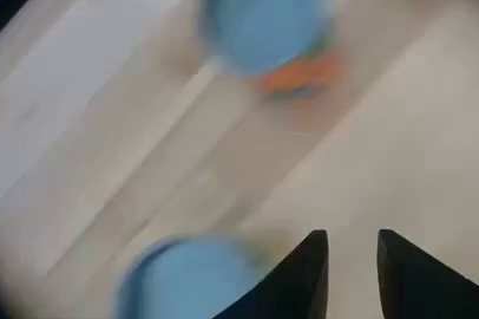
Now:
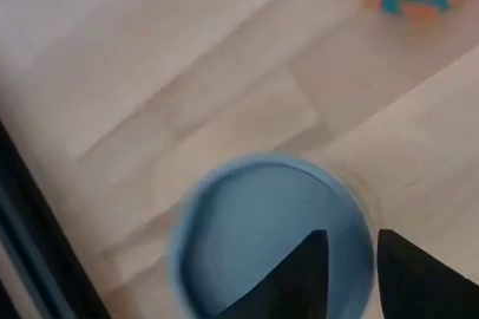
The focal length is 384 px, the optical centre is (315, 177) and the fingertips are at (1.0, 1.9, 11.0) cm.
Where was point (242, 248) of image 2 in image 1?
[177, 313]
